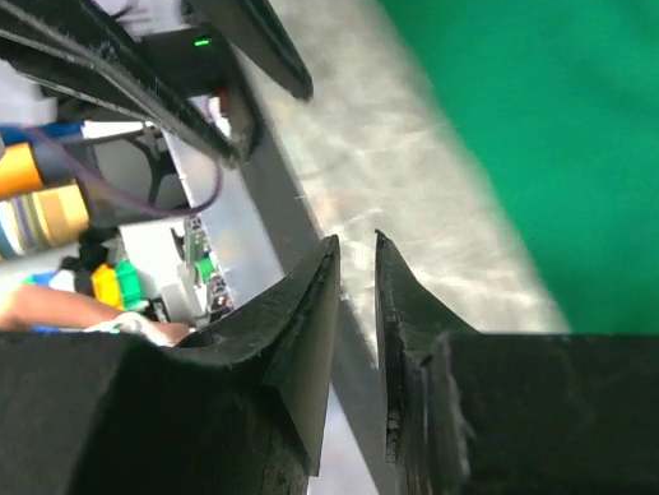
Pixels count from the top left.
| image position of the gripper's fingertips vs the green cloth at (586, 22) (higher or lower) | Lower. |
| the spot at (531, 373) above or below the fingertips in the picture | Below. |
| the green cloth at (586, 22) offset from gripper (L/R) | 0.067 metres right. |
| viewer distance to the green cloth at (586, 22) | 0.145 metres. |
